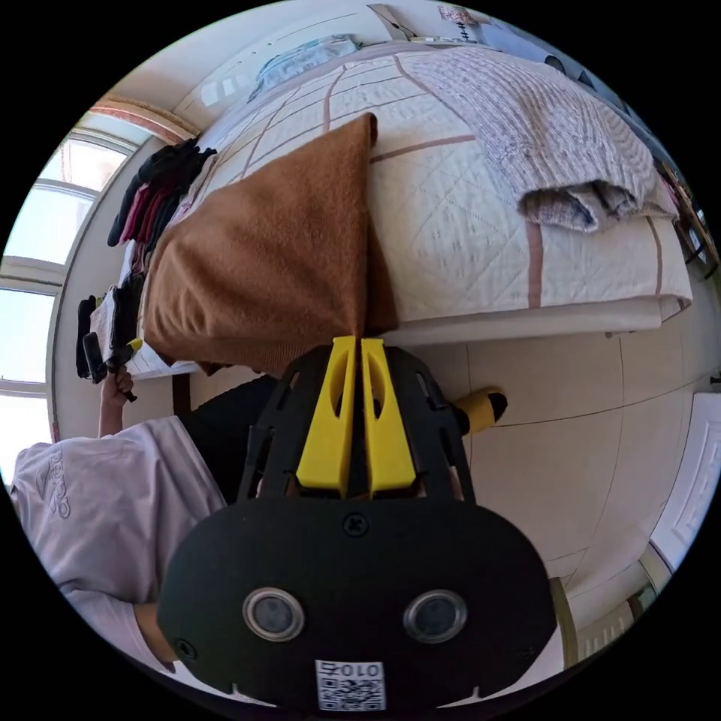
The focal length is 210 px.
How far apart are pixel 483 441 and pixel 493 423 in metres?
0.079

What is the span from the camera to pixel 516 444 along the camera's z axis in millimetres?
501

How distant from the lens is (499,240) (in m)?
0.110

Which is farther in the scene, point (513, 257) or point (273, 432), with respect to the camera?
point (513, 257)

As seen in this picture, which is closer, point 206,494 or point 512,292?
point 512,292

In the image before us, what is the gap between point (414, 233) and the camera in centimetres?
13.0

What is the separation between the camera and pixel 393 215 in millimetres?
132

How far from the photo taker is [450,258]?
13.0 centimetres

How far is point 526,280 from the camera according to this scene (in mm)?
119

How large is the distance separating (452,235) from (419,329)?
0.099m

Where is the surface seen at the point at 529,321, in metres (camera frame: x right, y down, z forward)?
(0.167, -0.047, 0.165)

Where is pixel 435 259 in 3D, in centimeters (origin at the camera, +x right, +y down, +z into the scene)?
(5.4, -7.8, 13.4)

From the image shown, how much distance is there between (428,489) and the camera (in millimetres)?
57

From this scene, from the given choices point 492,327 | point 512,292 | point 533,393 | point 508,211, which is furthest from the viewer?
point 533,393

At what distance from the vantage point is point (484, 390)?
53.3 cm

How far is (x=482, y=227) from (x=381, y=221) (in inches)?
2.90

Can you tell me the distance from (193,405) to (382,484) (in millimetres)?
1633

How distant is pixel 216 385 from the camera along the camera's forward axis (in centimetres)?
106.1

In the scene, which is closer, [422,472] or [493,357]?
[422,472]

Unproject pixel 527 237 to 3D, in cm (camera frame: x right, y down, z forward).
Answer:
(11.5, -9.0, 10.0)

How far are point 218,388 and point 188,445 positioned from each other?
0.970 m

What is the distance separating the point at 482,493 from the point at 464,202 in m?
0.732

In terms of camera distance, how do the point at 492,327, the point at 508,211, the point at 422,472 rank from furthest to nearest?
the point at 492,327 > the point at 508,211 > the point at 422,472
